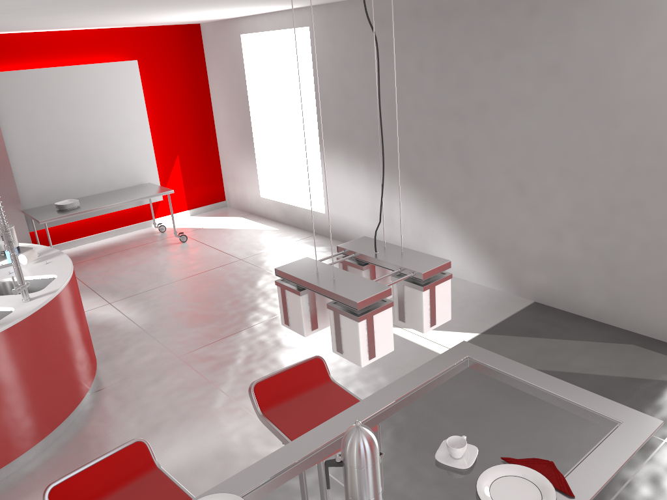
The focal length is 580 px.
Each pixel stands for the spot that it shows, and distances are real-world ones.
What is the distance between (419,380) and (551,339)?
2.53 meters

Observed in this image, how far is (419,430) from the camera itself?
1.92 meters

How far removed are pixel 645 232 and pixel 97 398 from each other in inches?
159

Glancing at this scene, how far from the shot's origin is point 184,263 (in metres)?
6.53

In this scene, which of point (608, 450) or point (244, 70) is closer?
point (608, 450)

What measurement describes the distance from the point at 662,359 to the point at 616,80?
1.94m

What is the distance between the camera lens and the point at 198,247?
7.06 meters

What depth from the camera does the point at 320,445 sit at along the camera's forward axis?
1.89 metres

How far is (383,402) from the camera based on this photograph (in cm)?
208

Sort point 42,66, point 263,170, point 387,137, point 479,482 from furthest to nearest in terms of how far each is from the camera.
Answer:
point 263,170 > point 42,66 > point 387,137 > point 479,482

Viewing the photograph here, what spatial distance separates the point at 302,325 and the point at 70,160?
646 centimetres

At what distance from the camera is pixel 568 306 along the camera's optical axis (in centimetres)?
472

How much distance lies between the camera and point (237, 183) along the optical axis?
8.35 m

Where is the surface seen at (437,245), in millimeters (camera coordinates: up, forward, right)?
(48, 5659, 1018)

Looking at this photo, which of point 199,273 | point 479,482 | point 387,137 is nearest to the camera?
point 479,482

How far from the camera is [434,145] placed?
5.34 metres

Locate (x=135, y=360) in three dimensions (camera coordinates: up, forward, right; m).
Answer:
(-0.87, 4.55, -1.56)

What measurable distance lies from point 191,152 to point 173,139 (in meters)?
0.33

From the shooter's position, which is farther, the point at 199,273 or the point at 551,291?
the point at 199,273

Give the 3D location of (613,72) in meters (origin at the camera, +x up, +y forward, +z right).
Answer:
(1.21, 3.95, 1.92)

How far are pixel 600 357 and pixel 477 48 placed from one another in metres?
2.58

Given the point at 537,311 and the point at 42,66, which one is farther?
the point at 42,66

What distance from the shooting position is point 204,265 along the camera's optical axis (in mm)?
6422
